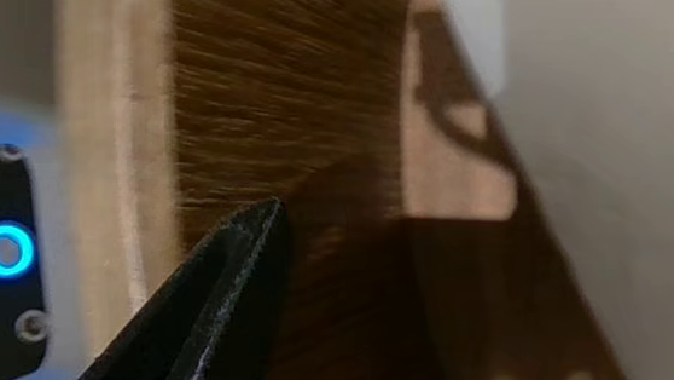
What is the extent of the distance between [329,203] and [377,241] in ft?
0.076

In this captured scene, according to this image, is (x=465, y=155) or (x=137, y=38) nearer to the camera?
(x=137, y=38)

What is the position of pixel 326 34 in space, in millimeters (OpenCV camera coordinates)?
(-1, -33, 173)

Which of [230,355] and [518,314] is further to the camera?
[518,314]

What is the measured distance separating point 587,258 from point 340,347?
0.059 meters

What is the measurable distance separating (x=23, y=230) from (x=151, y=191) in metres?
0.161

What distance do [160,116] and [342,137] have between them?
0.185 ft

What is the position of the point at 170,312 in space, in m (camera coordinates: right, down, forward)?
(-0.018, 0.014, 0.092)

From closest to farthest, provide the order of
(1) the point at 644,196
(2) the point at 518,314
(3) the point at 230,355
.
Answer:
1. (3) the point at 230,355
2. (1) the point at 644,196
3. (2) the point at 518,314

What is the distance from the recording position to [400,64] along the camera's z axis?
0.665ft

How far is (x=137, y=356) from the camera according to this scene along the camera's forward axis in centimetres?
8.7

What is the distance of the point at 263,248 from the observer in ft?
0.330

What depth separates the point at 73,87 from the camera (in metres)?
0.132

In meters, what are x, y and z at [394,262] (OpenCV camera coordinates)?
(0.015, 0.018, 0.197)

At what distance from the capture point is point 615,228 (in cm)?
12.9

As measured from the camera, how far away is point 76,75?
132mm

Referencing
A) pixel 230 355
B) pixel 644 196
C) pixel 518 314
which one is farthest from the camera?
pixel 518 314

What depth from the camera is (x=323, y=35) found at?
0.171 meters

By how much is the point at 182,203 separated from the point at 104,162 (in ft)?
0.042

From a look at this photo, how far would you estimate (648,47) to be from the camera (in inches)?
4.78

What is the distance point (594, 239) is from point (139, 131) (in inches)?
3.03

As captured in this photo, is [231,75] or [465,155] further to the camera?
[465,155]

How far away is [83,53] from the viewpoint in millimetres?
131
